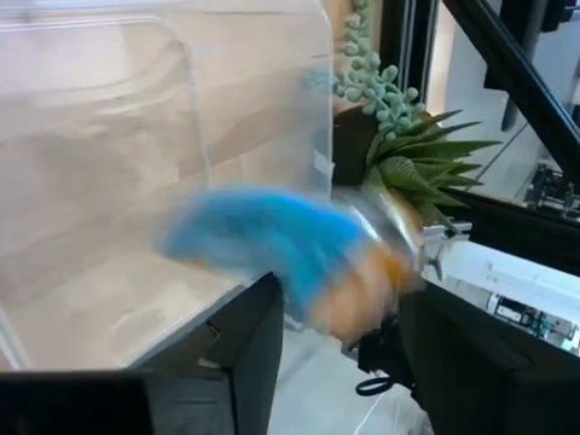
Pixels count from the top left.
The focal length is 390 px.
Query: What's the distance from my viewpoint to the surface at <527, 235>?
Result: About 12.7 inches.
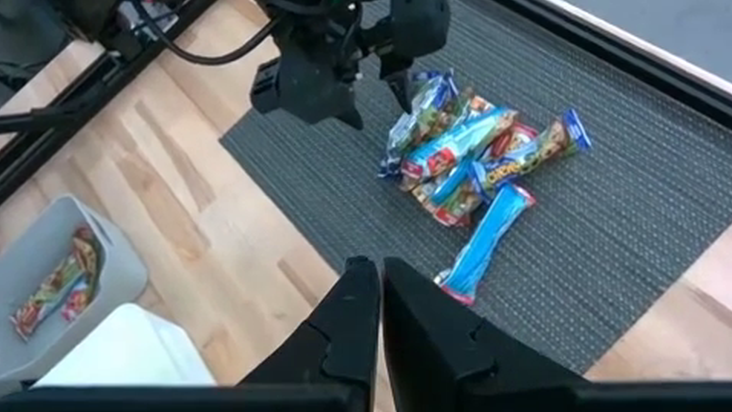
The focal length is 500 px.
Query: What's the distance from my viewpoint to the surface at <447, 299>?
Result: About 3.3 inches.
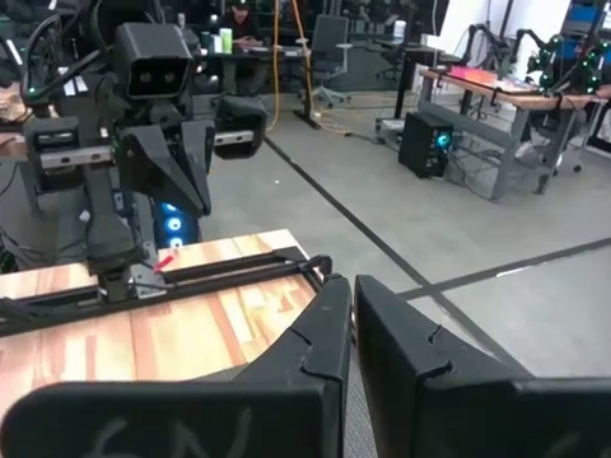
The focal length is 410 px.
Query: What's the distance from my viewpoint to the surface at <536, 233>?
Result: About 118.2 inches.
